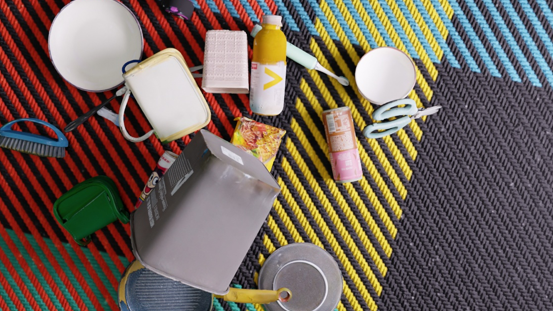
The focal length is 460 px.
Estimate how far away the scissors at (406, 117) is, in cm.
90.8
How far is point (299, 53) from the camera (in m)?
0.909
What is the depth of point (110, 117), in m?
0.934
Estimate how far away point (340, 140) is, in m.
0.884
